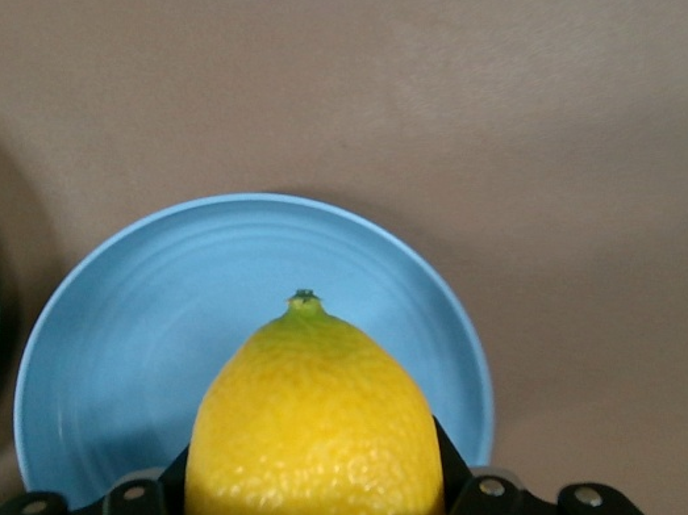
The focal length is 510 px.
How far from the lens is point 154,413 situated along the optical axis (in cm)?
22.8

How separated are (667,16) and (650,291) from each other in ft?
0.415

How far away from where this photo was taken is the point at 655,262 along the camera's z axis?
0.237 metres

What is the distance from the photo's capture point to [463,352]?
0.215 m

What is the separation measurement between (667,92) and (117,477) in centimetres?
30.1

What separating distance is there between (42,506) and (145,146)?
152 millimetres

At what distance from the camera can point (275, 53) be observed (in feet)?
0.714

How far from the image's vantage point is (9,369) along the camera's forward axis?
0.754 ft

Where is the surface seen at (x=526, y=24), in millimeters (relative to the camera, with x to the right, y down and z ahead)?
(81, -104, 220)

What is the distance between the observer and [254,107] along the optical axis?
0.723 feet

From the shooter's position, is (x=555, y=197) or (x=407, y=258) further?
(x=555, y=197)

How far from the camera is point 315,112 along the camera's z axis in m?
0.222

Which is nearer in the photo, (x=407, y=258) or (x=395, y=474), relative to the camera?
(x=395, y=474)

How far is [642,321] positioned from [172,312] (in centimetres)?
21.9

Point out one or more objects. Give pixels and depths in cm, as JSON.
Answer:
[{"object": "blue plate", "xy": [132, 350], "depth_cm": 22.2}, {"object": "lemon", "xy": [313, 435], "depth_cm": 10.1}]

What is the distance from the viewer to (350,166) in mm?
226

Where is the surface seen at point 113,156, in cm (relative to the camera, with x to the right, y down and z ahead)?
(-9.9, -4.4, 22.1)

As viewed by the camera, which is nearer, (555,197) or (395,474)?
(395,474)
